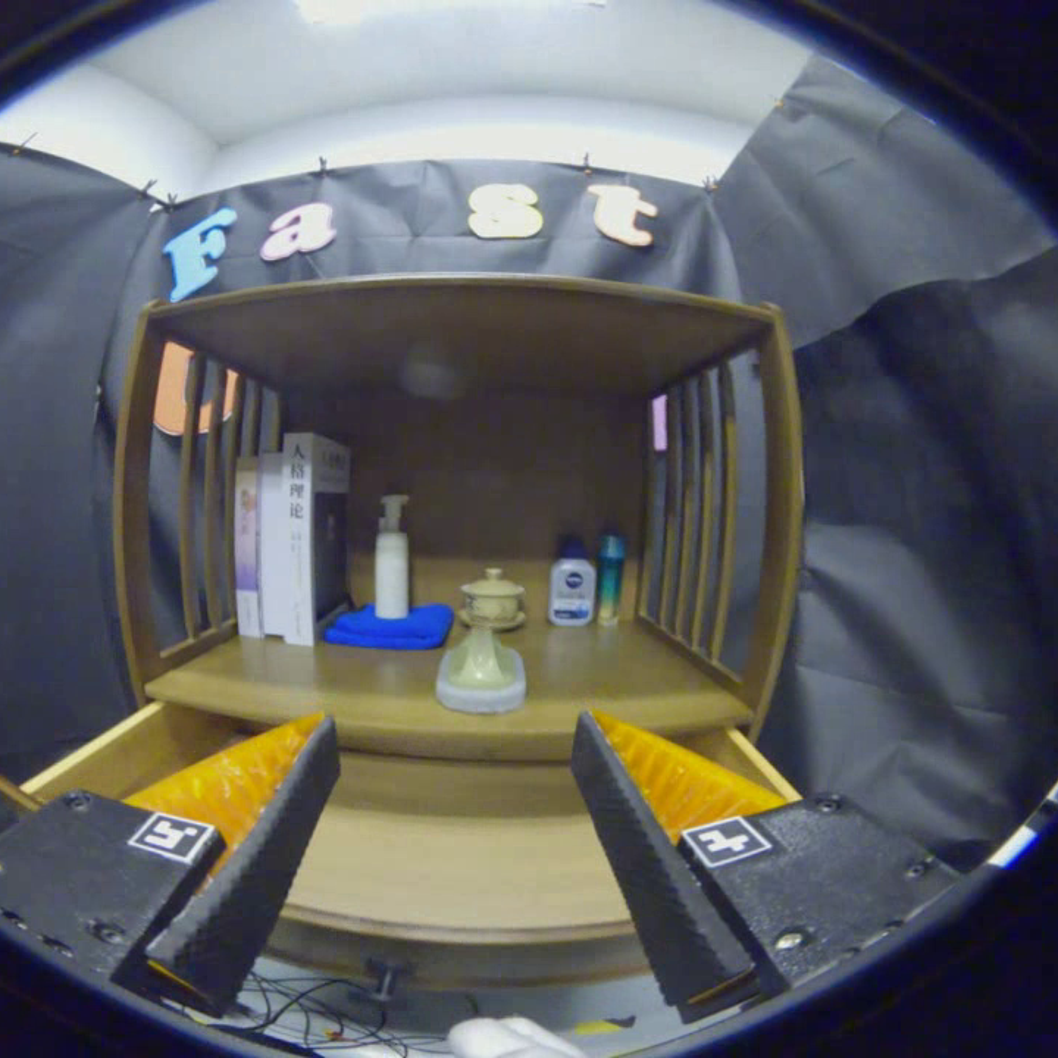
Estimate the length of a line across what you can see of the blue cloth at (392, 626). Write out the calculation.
Physical size: about 14.8 cm
Edge pixels: (328, 626), (450, 626)
Size in the image = 450 - 328 = 122 px
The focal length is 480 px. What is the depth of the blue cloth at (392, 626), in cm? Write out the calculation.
Depth = focal length * physical size / size in the image = 480 * 14.8 / 122 = 58.2 cm
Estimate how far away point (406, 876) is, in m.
0.26
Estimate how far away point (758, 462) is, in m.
0.90
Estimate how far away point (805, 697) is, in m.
0.72
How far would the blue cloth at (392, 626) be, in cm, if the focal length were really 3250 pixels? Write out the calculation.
Depth = focal length * physical size / size in the image = 3250 * 14.8 / 122 = 394.3 cm
